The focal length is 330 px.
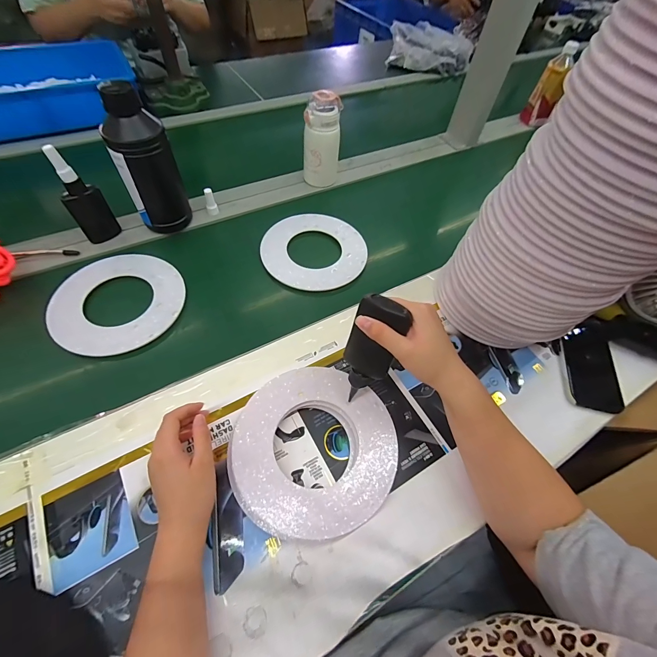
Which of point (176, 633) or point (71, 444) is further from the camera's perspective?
point (71, 444)

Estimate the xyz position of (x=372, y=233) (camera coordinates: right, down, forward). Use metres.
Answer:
(0.148, -0.316, 1.086)

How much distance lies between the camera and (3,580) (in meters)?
0.32

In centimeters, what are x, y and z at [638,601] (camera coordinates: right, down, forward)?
(23.1, 20.4, 24.3)

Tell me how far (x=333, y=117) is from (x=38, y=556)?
30.03 inches

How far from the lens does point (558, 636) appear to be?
24.2 cm

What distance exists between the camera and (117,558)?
34.2 cm

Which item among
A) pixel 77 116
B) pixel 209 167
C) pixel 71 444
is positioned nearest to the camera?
pixel 71 444

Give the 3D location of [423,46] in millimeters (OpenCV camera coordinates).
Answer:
(317, -941, 1085)

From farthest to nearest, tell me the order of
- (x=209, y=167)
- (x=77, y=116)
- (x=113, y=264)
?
1. (x=209, y=167)
2. (x=77, y=116)
3. (x=113, y=264)

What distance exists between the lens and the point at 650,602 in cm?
23.7

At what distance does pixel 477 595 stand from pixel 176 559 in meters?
0.39

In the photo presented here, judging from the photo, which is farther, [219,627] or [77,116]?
[77,116]

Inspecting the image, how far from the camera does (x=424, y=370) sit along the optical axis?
13.18 inches

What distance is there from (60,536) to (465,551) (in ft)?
1.59

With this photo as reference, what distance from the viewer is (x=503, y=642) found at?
0.26 m

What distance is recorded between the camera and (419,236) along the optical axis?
3.417ft

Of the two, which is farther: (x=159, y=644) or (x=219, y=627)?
(x=219, y=627)

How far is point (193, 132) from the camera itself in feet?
3.24

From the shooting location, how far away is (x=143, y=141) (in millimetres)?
481

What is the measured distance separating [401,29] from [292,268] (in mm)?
1071

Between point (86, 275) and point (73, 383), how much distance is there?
7.45 inches

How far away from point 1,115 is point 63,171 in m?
0.42
